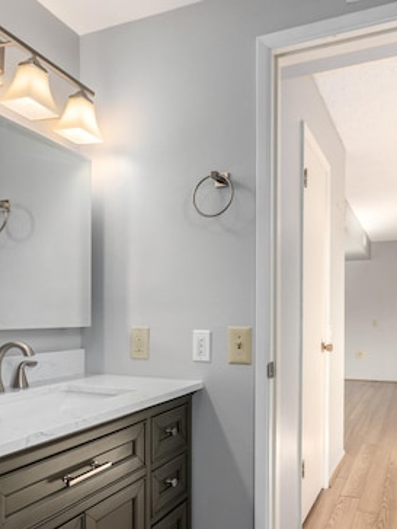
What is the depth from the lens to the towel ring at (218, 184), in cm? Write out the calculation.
Opposite edges: (213, 170), (213, 218)
Real size parallel to the image plane ~ 17.1 cm
Apparent size = 218 - 170 = 48 px
Focal length ~ 440 px
Distance from the camera = focal length * real size / apparent size = 440 * 17.1 / 48 = 156.8 cm
